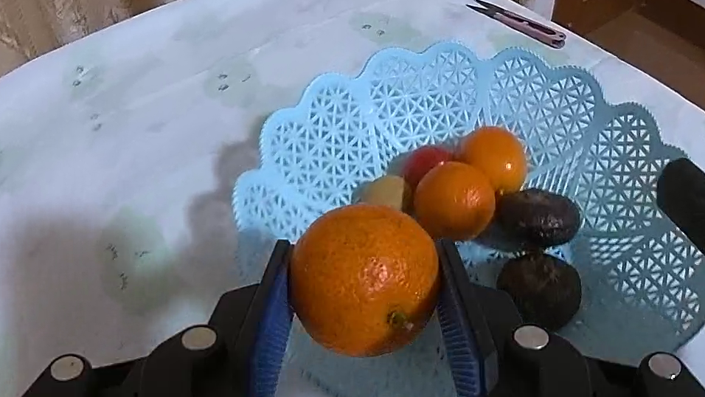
The large orange has a width of 4 centimeters.
The range from the camera to the red fruit is 23 centimeters.
Straight-line distance, the blue lattice basket at (x=369, y=107) to the tabletop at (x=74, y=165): 21 centimeters.
Seen from the camera, the tabletop lies at a depth of 28 centimeters.
